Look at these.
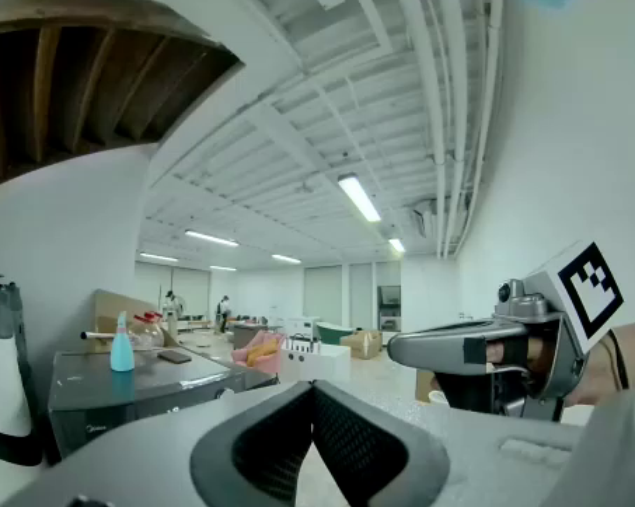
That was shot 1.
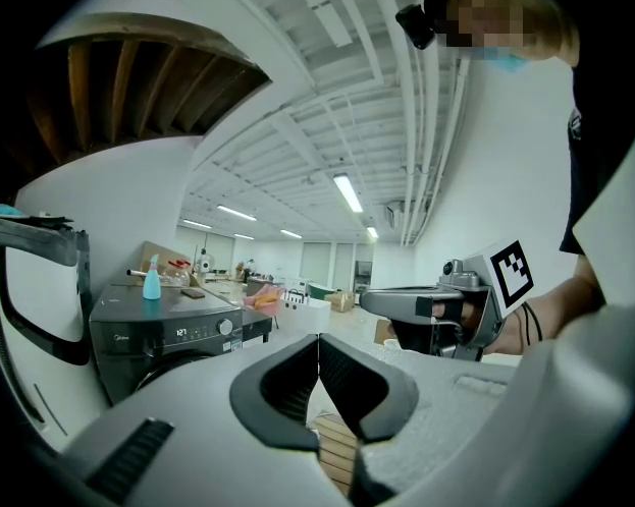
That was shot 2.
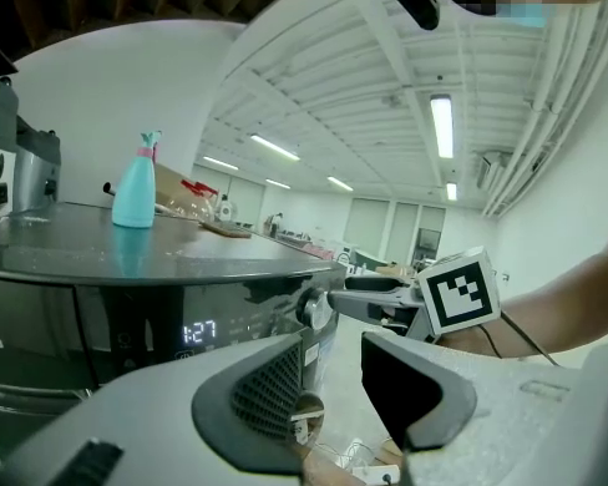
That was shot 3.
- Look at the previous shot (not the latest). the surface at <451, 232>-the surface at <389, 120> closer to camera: the surface at <389, 120>
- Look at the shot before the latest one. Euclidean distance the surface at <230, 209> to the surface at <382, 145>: 372 cm
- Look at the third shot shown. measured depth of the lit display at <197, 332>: 16 cm
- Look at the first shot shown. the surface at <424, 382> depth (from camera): 221 cm
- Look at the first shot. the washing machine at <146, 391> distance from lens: 40 cm
